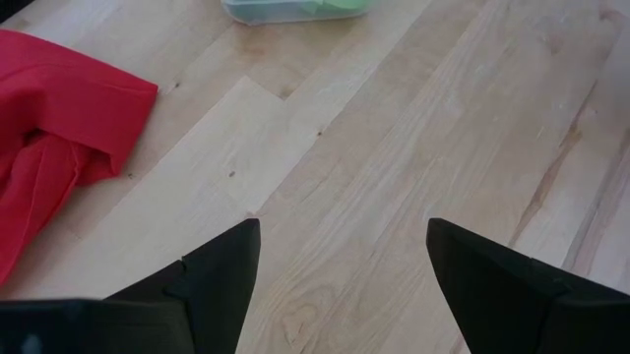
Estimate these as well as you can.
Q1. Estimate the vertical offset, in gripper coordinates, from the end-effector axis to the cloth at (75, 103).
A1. up: 3 cm

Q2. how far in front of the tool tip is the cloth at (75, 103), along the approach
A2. 14 cm

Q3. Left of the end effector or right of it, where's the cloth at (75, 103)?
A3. left

